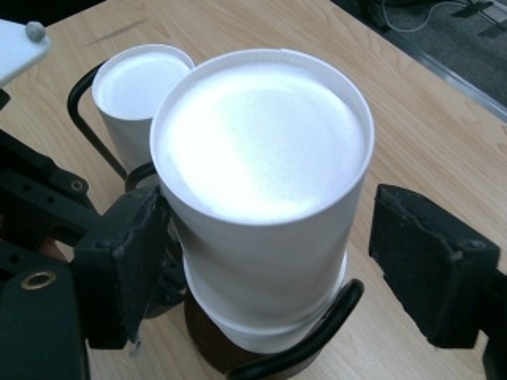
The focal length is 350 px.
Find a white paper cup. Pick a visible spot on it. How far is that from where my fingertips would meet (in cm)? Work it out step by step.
Where the fingertips would meet: at (267, 209), depth ~ 11.2 cm
White paper cup: at (137, 76), depth ~ 17.9 cm
Ahead = object depth - fingertip depth = 17.9 - 11.2 = 6.7 cm
Right of the fingertips ~ -6.2 cm
Down from the fingertips ~ -6.5 cm
Straight-line distance = sqrt(ahead**2 + right**2 + down**2) = sqrt(6.7**2 + (-6.2)**2 + (-6.5)**2) = 11.2 cm
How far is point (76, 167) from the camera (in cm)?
33.5
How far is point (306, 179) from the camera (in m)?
0.082
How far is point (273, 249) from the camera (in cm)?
8.6
